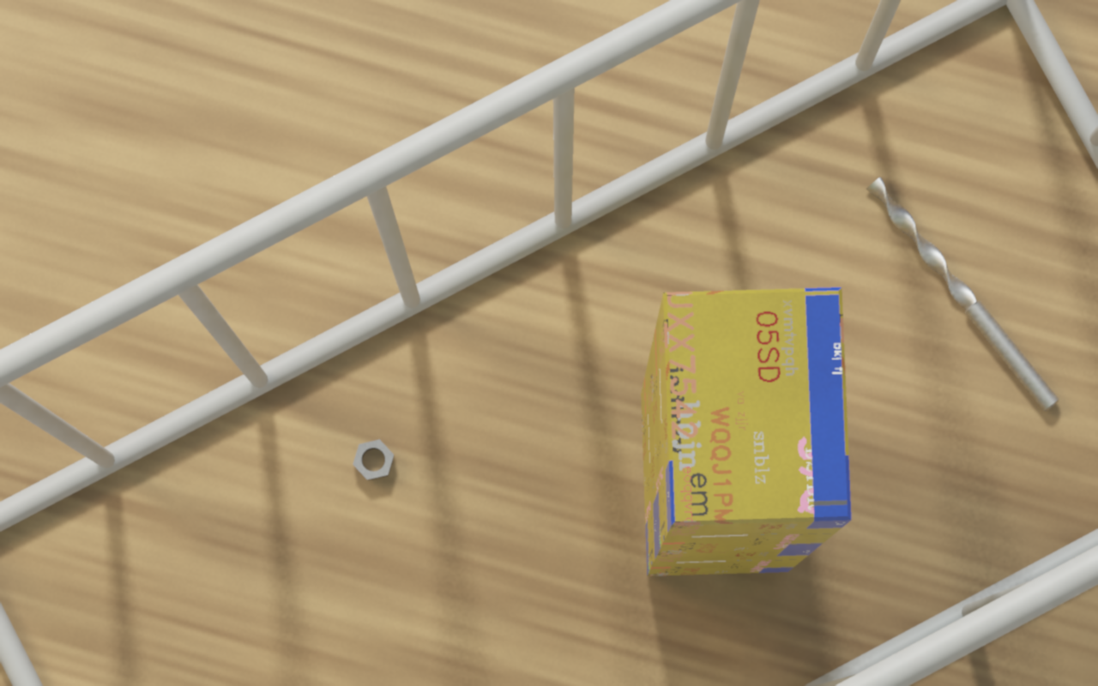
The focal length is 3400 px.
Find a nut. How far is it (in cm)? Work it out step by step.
Position in the image: (366, 448)
Opposite edges: (359, 444), (388, 475)
Apparent size = √((388 − 359)² + (475 − 444)²) = 42 px
Physical size ≈ 1.1 cm
Depth = focal length × physical size / apparent size = 3400 × 1.1 / 42 = 89.0 cm
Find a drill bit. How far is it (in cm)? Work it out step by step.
Position in the image: (969, 303)
Opposite edges: (873, 183), (1052, 406)
Apparent size = √((1052 − 873)² + (406 − 183)²) = 286 px
Physical size ≈ 7.5 cm
Depth = focal length × physical size / apparent size = 3400 × 7.5 / 286 = 89.2 cm
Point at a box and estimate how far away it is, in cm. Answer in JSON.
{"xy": [745, 430], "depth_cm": 70.1}
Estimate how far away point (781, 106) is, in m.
0.90
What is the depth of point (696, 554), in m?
0.80
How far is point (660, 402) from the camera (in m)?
0.75
